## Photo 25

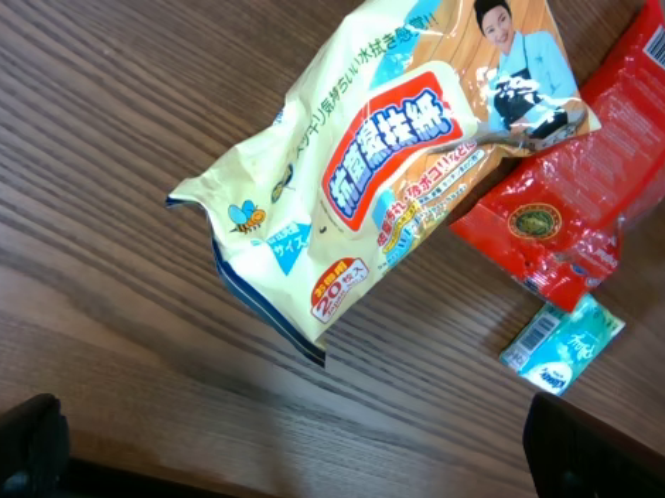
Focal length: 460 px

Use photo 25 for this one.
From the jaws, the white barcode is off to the right as seen in the photo.
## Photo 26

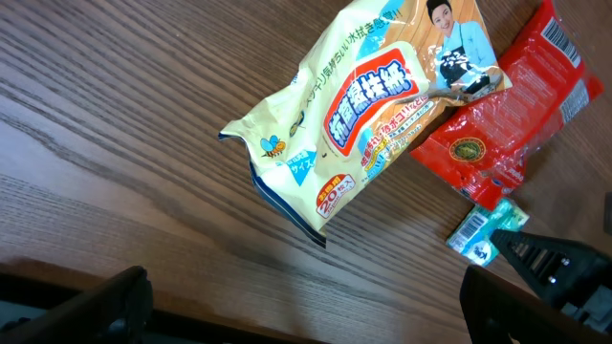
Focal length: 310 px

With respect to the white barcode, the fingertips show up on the left side of the frame.
